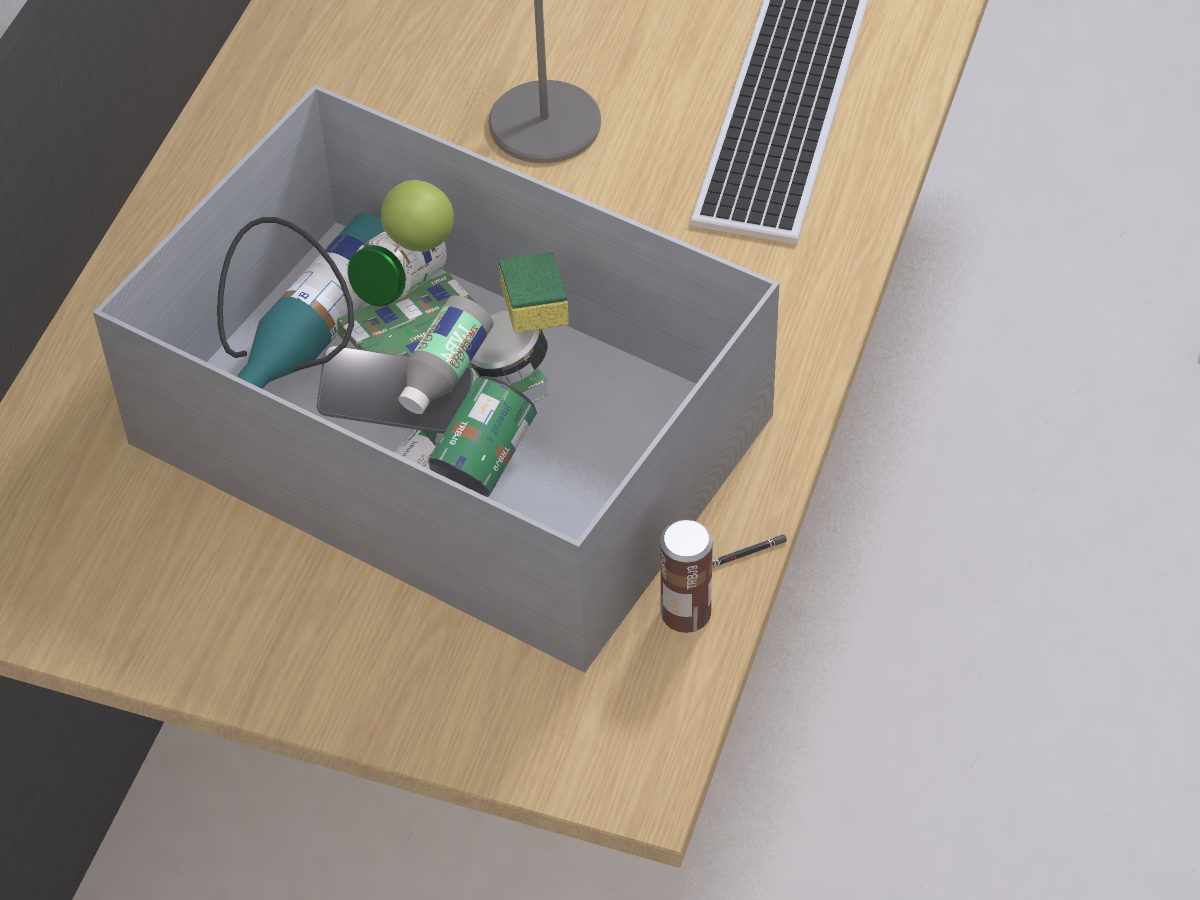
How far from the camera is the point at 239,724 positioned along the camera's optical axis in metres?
2.578

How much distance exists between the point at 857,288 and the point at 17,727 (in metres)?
1.163

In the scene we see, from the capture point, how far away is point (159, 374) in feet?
8.717

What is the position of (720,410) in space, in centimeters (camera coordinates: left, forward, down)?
(-12.7, 264.6, -4.2)

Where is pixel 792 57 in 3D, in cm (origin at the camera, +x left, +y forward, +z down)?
(-24.1, 315.6, -49.2)

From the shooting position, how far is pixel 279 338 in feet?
9.224

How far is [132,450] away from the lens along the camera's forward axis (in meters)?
2.806

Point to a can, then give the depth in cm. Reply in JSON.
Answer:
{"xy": [483, 435], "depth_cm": 260.6}

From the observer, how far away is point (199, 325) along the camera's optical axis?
2833 mm

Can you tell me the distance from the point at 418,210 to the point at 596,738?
2.004ft

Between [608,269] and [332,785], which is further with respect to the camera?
[332,785]

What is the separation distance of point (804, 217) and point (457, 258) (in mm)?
418

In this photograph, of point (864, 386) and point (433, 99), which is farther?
point (864, 386)

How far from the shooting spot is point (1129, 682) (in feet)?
11.804

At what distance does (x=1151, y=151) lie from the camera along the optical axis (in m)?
4.262

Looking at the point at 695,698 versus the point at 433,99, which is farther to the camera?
the point at 433,99

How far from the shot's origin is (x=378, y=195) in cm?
292.6

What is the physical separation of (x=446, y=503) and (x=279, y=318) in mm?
416
